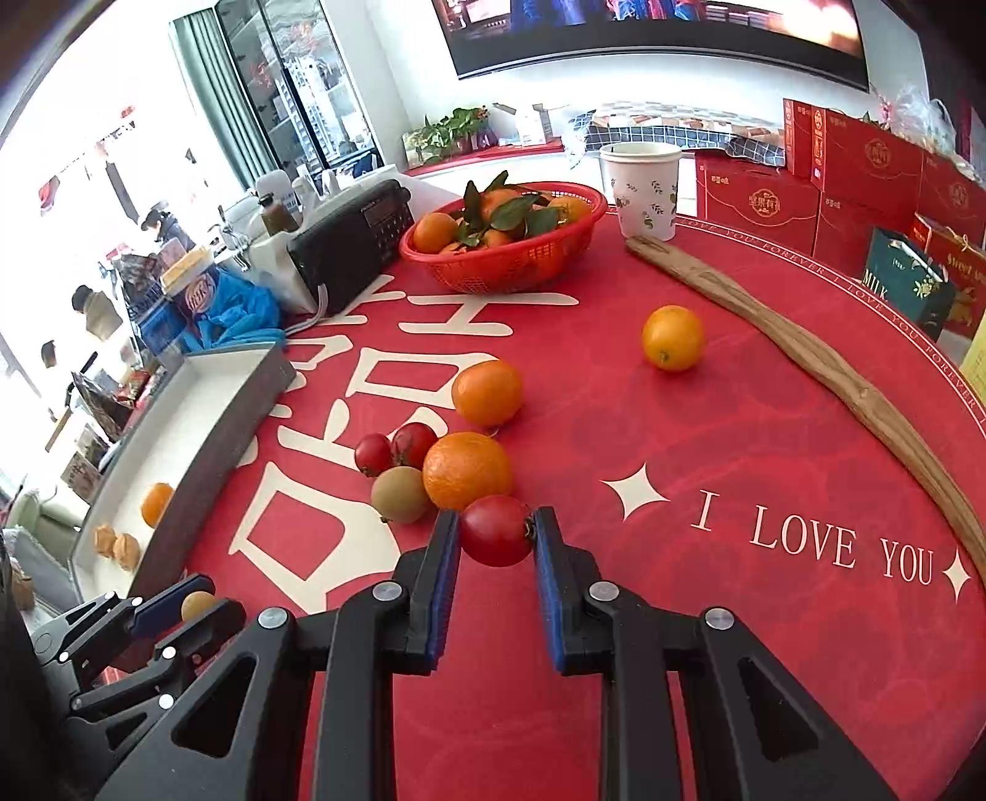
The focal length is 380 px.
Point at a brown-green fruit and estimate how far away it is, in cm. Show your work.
Location: (401, 495)
Endpoints: (389, 469), (410, 524)
Apparent size = sqrt((410 - 389)^2 + (524 - 469)^2) = 59 px
Physical size: about 2.6 cm
Depth = focal length * physical size / apparent size = 380 * 2.6 / 59 = 16.7 cm
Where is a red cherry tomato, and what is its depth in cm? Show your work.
Location: (495, 530)
Endpoints: (494, 495), (496, 567)
Apparent size = sqrt((496 - 494)^2 + (567 - 495)^2) = 72 px
Physical size: about 2.3 cm
Depth = focal length * physical size / apparent size = 380 * 2.3 / 72 = 12.1 cm
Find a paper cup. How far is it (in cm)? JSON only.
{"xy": [641, 188], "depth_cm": 25.1}
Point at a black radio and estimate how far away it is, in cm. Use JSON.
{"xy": [352, 241], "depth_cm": 32.7}
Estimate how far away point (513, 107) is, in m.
1.351
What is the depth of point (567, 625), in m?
0.070
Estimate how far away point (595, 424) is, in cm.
18.1
